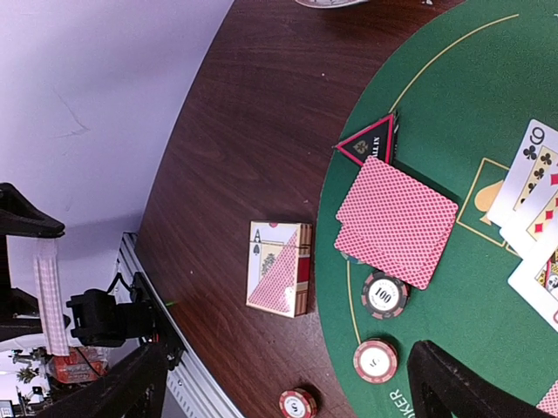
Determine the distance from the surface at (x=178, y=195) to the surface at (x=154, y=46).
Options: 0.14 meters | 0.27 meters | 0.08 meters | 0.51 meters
0.27 meters
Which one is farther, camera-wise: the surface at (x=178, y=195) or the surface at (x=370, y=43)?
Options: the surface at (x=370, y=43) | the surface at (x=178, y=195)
the surface at (x=178, y=195)
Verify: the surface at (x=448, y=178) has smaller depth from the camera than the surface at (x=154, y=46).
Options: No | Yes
Yes
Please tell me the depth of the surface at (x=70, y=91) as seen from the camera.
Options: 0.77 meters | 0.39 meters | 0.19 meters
0.39 meters
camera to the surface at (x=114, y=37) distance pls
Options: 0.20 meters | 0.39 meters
0.39 meters
